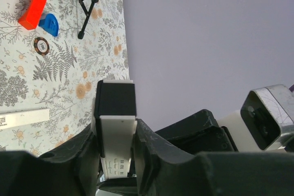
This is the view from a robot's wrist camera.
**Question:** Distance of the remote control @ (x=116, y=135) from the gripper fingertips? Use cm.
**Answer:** 4.4 centimeters

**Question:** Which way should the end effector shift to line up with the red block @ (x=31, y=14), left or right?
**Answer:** Left

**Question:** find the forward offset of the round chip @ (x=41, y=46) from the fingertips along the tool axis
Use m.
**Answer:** 0.262 meters

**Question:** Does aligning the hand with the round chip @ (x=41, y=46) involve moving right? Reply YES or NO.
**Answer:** NO

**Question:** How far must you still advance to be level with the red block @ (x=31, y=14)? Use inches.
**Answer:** 10.5 inches

